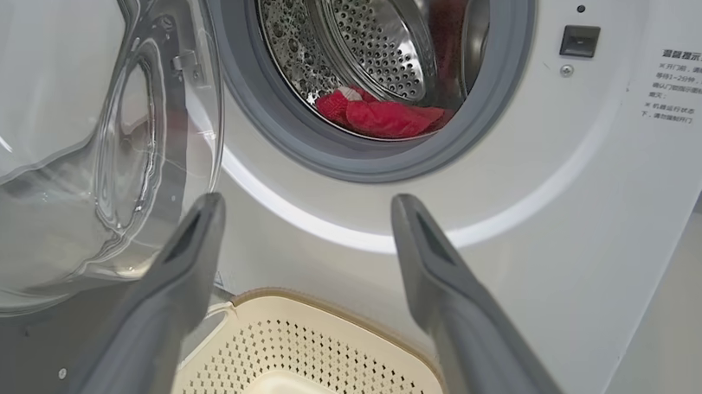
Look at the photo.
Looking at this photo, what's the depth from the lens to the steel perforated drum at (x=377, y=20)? 0.735 metres
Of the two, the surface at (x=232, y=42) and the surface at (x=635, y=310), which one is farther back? The surface at (x=232, y=42)
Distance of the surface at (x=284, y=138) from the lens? 0.472 metres
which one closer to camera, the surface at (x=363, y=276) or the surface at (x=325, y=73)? The surface at (x=363, y=276)
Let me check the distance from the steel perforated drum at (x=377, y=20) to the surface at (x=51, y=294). 0.654 metres
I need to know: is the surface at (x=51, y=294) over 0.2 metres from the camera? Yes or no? Yes
